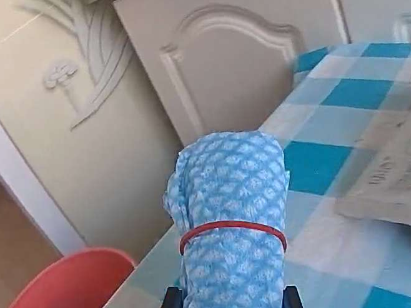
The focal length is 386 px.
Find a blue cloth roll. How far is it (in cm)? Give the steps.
Pixel: (234, 251)
Edges: (180, 278), (283, 278)
Size in pixels = 283 - 180 = 103 px
True size ≈ 3.2 cm
Distance from the camera = focal length · true size / size in pixels = 386 · 3.2 / 103 = 12.0 cm
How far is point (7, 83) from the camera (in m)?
0.563
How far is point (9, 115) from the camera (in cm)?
57.7
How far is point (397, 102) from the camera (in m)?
0.307
